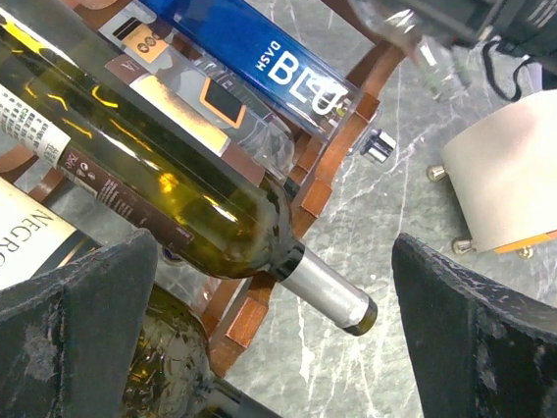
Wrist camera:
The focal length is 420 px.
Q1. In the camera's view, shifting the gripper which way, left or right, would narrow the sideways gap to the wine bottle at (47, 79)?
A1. left

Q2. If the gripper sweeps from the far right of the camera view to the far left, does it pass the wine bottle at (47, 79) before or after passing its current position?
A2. after

